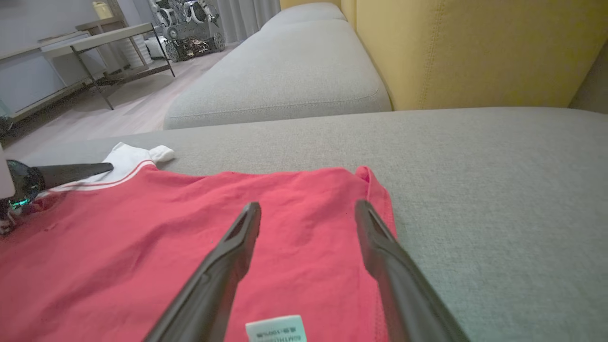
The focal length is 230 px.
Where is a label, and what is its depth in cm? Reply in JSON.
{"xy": [281, 329], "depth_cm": 10.4}
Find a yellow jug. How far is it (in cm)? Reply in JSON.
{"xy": [106, 13], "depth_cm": 226.3}
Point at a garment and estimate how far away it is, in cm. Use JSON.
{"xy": [102, 255], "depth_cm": 18.2}
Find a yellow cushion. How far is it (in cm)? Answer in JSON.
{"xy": [463, 52], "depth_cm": 36.9}
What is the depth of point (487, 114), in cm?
31.2
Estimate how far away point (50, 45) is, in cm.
172.8
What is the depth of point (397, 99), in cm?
51.8
